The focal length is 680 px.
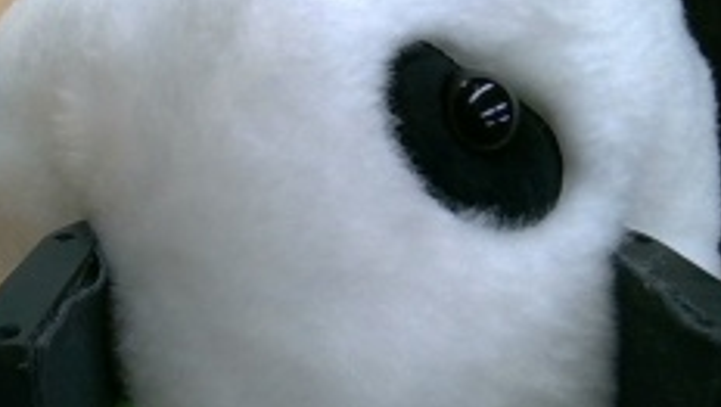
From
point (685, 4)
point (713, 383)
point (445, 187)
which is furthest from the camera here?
point (685, 4)

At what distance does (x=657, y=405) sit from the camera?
7.7cm

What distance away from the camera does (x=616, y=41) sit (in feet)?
0.330

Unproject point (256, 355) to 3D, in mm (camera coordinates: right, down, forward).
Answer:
(-13, 19, 82)

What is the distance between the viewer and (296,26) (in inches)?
3.57

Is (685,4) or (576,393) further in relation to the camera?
(685,4)

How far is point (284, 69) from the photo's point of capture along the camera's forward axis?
0.294 ft

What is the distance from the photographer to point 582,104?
0.326 ft

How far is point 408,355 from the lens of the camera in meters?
0.087

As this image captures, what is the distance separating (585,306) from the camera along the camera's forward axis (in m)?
0.084

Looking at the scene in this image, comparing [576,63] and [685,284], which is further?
[576,63]

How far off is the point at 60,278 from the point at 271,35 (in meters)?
0.042

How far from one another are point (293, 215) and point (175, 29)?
3.5 centimetres

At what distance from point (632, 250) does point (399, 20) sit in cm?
4.2

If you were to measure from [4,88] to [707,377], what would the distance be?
10.6cm

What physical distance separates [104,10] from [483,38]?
2.27 inches

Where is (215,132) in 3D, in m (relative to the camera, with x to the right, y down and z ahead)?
(-0.020, -0.010, 0.091)

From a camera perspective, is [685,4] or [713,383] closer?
[713,383]

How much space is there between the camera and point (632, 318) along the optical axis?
0.270ft

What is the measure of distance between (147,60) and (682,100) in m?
0.080

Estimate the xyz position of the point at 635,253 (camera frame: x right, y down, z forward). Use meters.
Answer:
(0.033, 0.006, 0.086)

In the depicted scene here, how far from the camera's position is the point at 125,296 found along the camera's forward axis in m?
0.086

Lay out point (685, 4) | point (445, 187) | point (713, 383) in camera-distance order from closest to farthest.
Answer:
1. point (713, 383)
2. point (445, 187)
3. point (685, 4)
